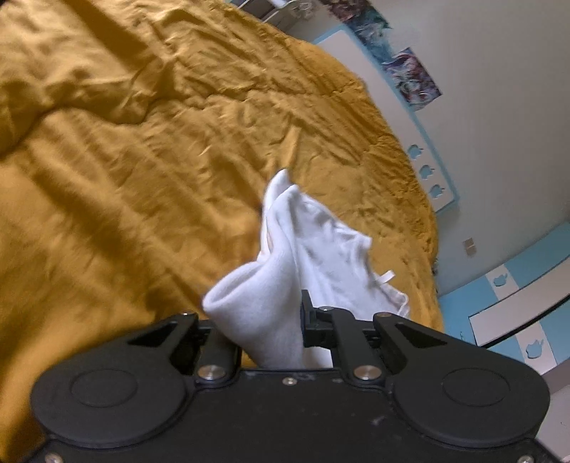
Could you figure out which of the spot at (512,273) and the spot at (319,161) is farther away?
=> As for the spot at (512,273) and the spot at (319,161), the farther away is the spot at (512,273).
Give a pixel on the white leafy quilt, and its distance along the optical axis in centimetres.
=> I can't see the white leafy quilt here.
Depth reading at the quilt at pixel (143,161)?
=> The range from the camera to the quilt at pixel (143,161) is 13.7 cm.
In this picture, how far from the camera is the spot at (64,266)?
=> Seen from the camera, the spot at (64,266) lies at a depth of 7.5 cm.
